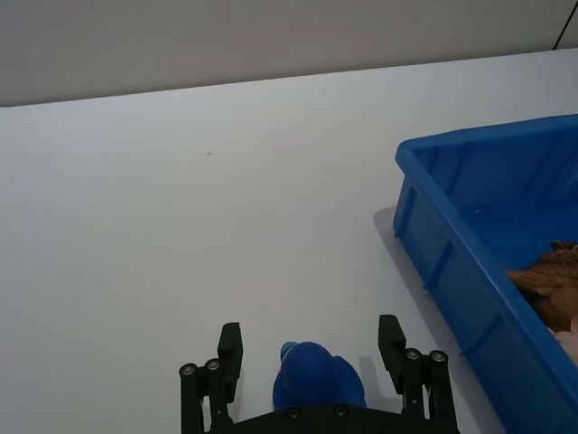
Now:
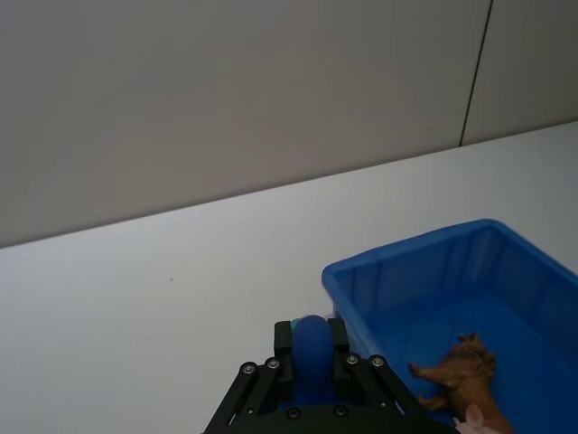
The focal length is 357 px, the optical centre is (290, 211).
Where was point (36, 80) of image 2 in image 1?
out of view
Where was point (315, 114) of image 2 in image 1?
out of view
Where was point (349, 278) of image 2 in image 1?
[428, 158]
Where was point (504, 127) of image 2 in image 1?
out of view
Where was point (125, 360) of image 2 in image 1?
[154, 228]
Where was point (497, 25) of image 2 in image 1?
out of view
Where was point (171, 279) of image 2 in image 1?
[207, 155]
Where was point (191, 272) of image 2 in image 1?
[229, 150]
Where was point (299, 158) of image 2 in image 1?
[359, 43]
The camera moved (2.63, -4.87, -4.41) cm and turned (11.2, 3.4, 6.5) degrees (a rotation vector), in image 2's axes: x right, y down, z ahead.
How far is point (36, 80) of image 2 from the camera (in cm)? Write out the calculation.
Same point in image 1: out of view, so can't triangulate
Depth by eye ≈ 36.6 cm
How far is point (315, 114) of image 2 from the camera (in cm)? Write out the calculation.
Same point in image 1: out of view, so can't triangulate
Depth by eye ≈ 49.3 cm
